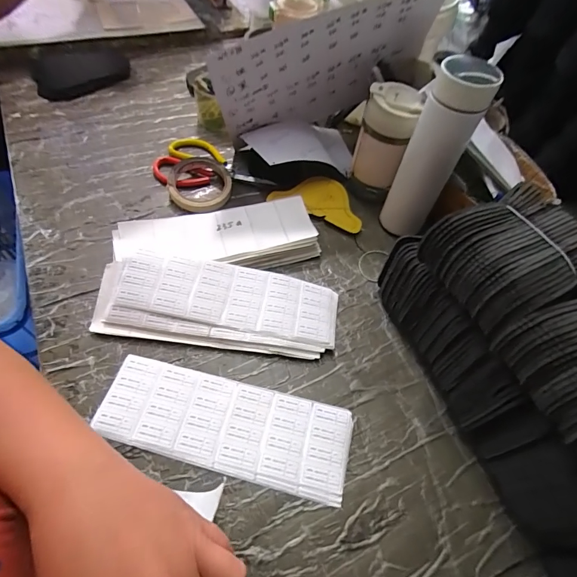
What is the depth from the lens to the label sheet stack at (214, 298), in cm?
44.3
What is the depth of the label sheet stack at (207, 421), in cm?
38.0
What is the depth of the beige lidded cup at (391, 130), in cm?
53.5
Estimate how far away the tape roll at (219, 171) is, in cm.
55.4
